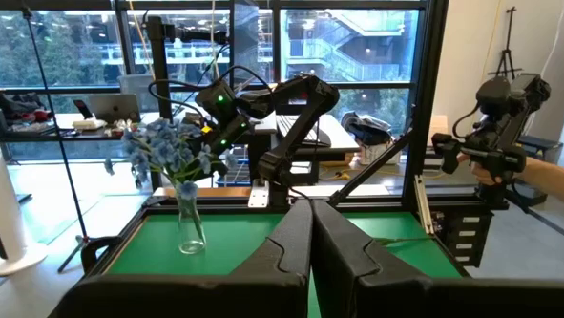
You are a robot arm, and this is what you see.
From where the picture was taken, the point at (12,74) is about 126.2 inches away.
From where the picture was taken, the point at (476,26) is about 120.9 inches away.
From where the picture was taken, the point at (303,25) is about 132.3 inches away.
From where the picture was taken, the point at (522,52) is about 124.5 inches away.
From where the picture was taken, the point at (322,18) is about 131.6 inches away.
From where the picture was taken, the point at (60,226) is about 91.5 inches away.
